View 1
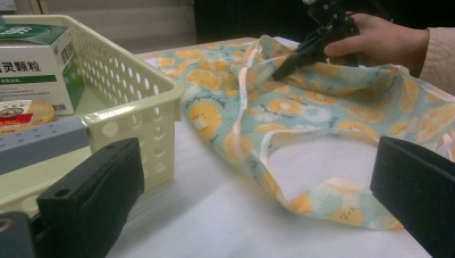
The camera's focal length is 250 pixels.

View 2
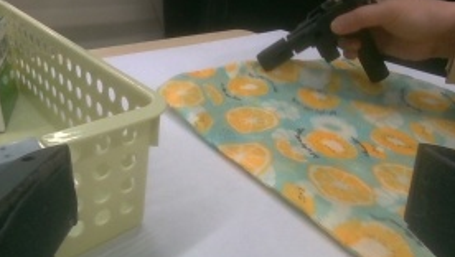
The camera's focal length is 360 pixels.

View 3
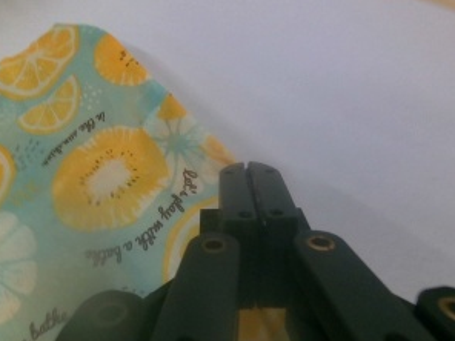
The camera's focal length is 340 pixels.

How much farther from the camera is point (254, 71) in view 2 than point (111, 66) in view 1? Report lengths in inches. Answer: 8.1 in
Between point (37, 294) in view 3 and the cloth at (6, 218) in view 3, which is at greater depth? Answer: the cloth at (6, 218) in view 3
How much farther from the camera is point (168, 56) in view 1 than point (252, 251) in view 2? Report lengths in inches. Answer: 9.7 in
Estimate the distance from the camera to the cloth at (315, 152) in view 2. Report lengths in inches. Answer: 12.2 in
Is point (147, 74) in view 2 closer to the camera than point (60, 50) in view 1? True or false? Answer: false
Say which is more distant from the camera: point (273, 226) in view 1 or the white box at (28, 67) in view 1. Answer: the white box at (28, 67) in view 1
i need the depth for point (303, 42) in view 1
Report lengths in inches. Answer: 15.5 in
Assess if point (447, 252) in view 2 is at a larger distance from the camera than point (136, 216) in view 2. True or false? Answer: false
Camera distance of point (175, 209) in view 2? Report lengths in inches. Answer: 9.1 in
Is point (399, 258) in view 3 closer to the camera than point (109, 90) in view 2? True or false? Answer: true
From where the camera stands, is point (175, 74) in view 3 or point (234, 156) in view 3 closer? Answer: point (234, 156) in view 3
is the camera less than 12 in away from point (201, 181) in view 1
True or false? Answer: true
